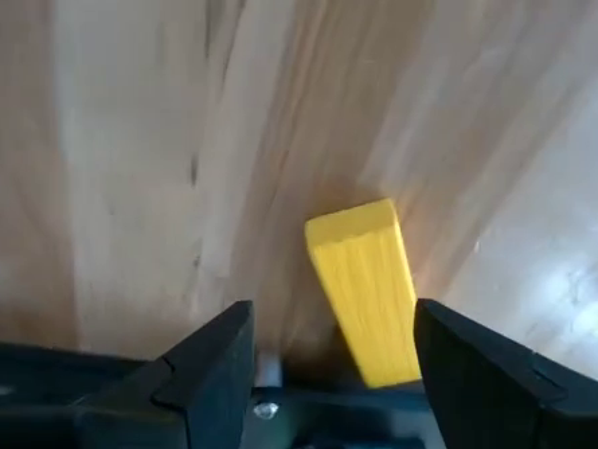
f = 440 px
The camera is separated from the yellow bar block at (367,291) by 15.3 cm.
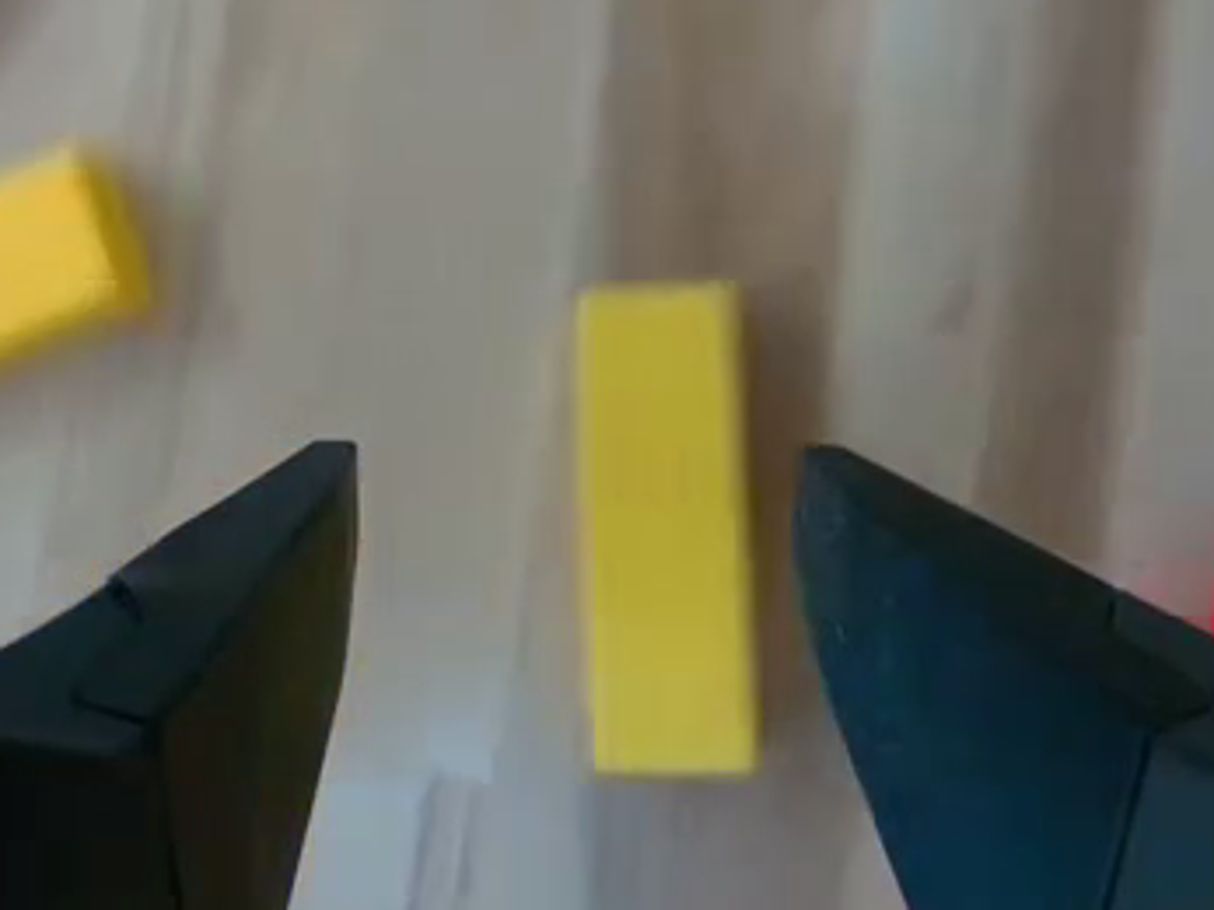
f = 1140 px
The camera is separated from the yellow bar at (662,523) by 16.9 cm.
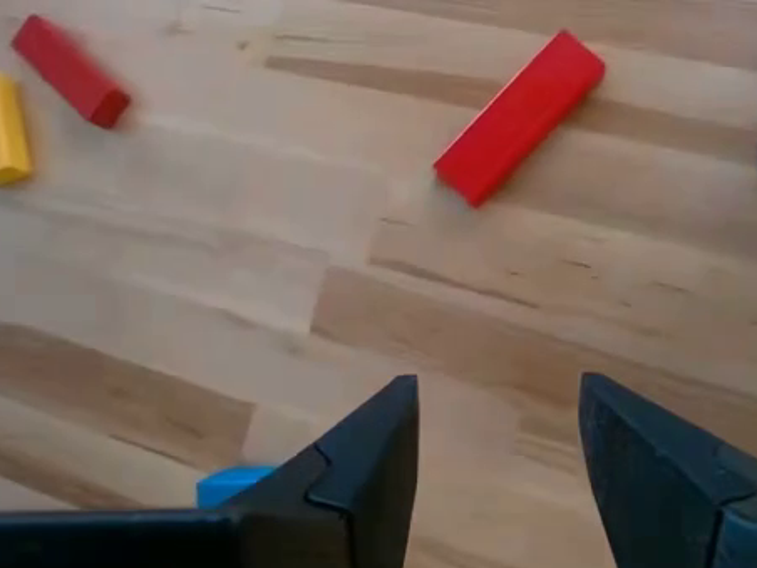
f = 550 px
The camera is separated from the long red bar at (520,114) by 26.0 cm.
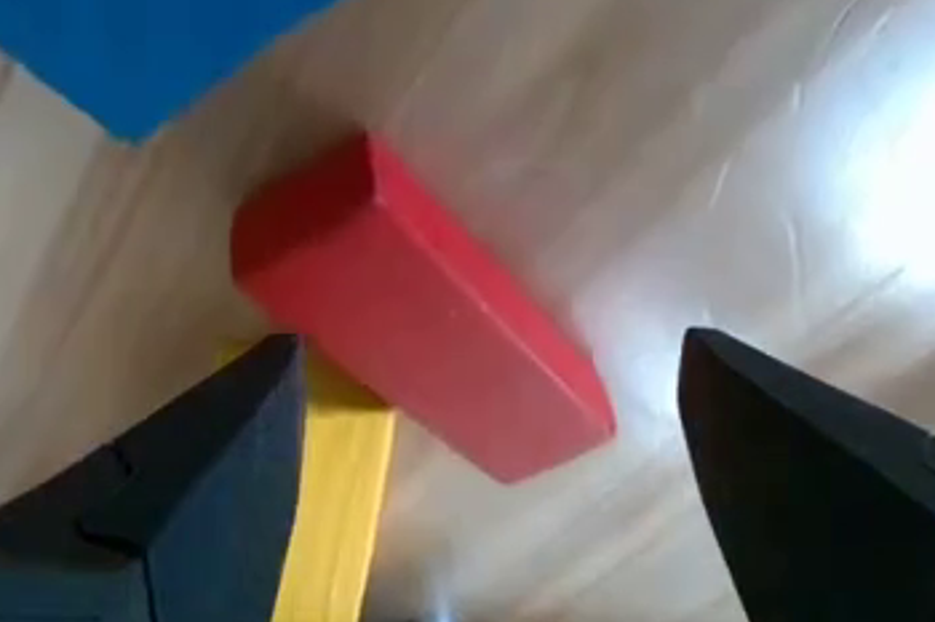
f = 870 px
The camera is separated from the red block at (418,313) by 12.5 cm.
